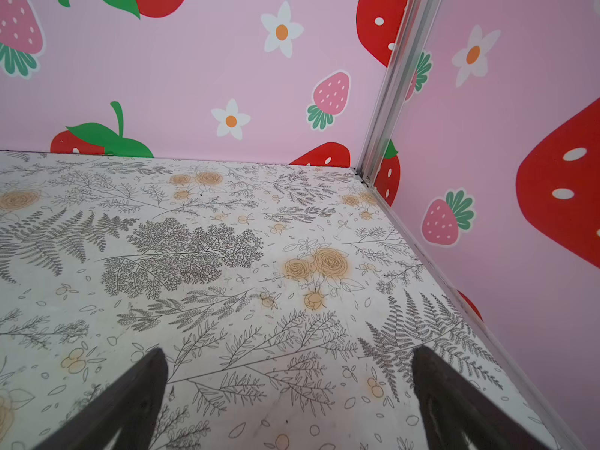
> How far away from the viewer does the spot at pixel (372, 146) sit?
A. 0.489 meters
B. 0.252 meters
A.
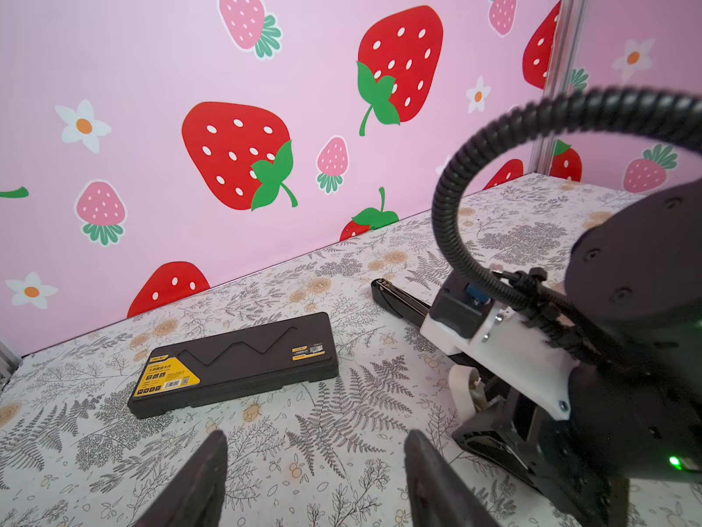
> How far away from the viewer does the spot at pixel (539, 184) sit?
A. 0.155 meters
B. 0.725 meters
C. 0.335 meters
B.
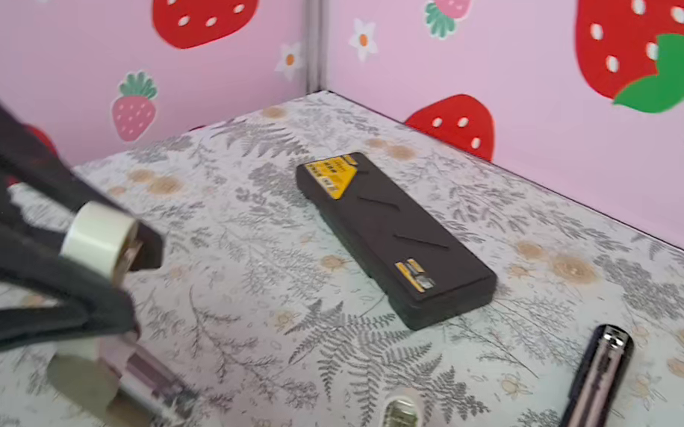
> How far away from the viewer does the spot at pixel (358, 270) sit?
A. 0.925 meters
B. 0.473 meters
B.
